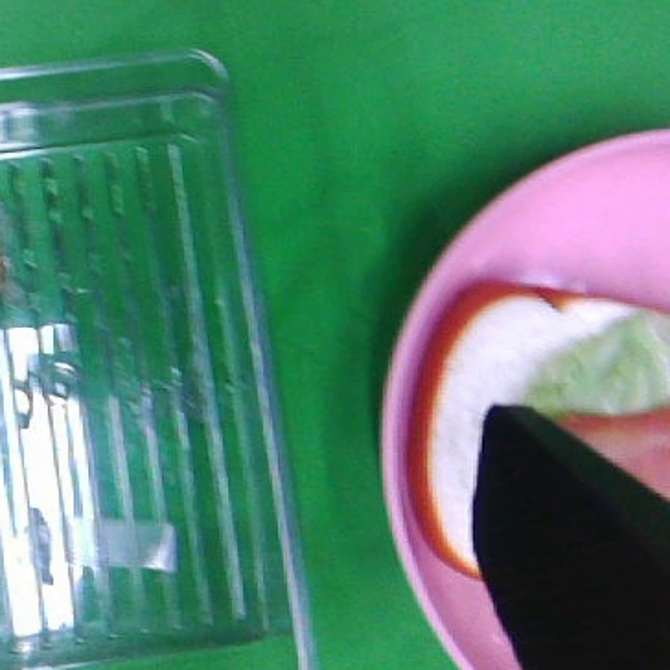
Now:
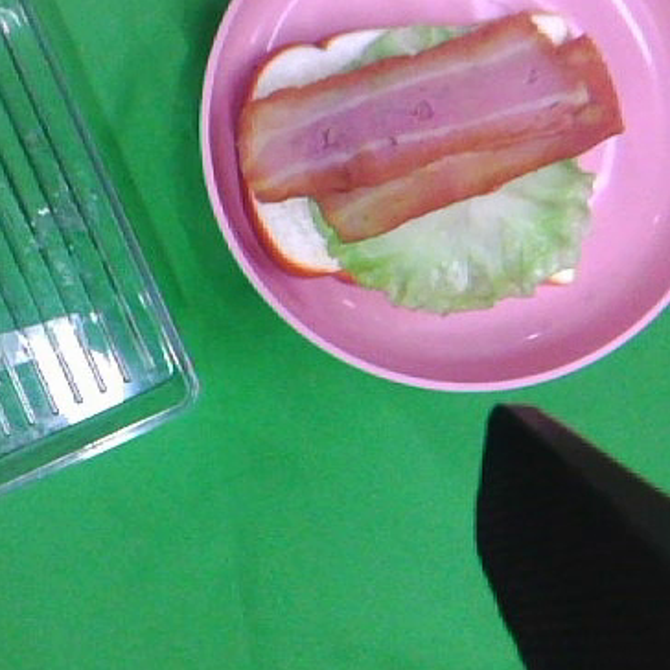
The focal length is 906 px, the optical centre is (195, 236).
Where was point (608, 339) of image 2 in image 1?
out of view
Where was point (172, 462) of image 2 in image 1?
out of view
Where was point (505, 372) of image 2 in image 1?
out of view
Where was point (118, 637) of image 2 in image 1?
out of view
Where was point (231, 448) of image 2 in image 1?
out of view
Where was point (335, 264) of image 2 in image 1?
hidden
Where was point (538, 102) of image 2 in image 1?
out of view
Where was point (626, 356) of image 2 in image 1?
out of view
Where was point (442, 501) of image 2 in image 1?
out of view
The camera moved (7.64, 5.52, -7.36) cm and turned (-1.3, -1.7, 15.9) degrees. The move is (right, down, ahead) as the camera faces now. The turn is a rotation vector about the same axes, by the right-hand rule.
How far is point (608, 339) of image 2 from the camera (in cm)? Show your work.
Same point in image 1: out of view, so can't triangulate
Estimated depth ≈ 36.1 cm
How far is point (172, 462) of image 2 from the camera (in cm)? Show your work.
Same point in image 1: out of view, so can't triangulate
Estimated depth ≈ 38.7 cm
